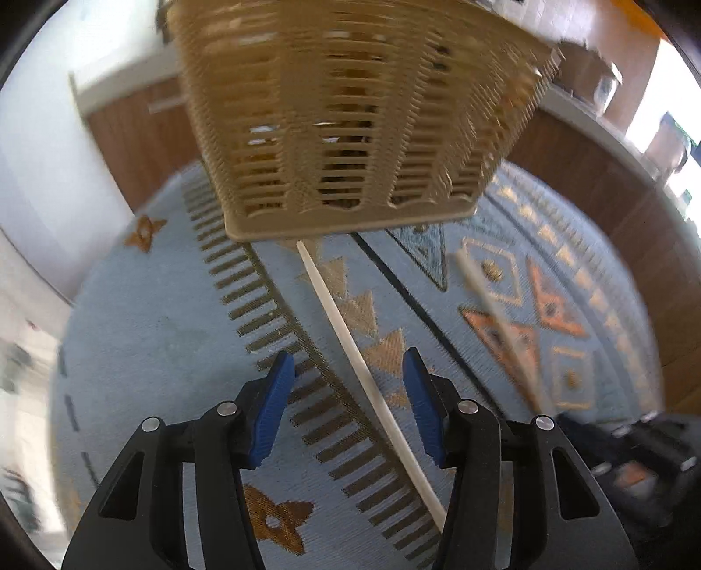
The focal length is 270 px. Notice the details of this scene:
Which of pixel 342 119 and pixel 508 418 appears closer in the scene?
pixel 342 119

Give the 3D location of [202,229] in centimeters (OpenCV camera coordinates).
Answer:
(-10.2, -4.2, 16.2)

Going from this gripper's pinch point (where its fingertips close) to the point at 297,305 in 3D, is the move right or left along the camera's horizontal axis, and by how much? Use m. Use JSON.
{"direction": "left", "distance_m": 0.028}

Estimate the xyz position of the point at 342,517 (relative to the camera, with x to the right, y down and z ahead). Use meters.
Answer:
(-0.004, 0.107, 0.094)

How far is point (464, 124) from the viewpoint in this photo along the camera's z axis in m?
0.111

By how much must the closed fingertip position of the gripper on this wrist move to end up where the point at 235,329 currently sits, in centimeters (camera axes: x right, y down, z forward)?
(-6.1, -1.4, 0.3)

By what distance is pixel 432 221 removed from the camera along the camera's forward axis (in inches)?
7.07

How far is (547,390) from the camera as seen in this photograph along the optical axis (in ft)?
0.427

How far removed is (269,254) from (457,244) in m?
0.125

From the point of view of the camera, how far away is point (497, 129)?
117 mm

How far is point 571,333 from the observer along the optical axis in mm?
152

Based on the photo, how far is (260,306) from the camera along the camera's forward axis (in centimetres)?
14.1

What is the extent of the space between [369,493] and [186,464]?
0.093 meters

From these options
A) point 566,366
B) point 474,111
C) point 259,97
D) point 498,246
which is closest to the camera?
point 259,97

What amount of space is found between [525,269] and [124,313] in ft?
0.929

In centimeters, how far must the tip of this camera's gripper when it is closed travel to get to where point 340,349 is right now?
0.8

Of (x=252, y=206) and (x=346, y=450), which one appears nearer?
(x=346, y=450)

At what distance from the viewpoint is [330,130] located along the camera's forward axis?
0.104 meters

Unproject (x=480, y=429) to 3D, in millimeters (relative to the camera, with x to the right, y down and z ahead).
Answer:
(39, 41, 65)

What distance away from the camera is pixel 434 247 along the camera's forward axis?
0.563 feet

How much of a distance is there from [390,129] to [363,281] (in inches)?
3.31

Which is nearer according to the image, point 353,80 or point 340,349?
point 353,80

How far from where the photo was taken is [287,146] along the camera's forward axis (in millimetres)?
108

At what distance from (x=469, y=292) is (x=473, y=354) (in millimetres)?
40

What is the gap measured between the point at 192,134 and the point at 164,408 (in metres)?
0.413

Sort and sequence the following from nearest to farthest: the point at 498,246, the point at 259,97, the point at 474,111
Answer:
the point at 259,97 → the point at 474,111 → the point at 498,246

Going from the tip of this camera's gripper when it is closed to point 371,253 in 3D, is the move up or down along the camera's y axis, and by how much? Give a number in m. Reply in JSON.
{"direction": "up", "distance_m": 0.057}
